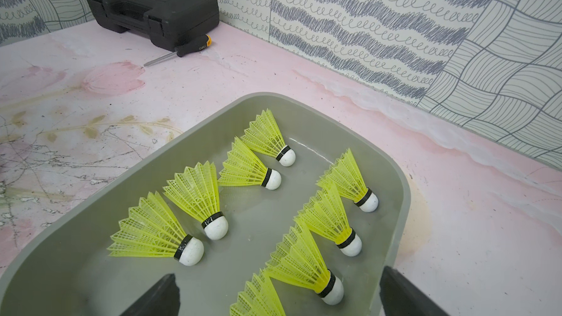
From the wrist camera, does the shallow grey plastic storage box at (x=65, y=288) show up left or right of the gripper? Left.
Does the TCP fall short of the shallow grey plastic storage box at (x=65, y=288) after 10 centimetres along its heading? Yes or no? No.
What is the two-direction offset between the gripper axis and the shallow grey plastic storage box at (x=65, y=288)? Left by 19.8 centimetres, down by 9.5 centimetres.
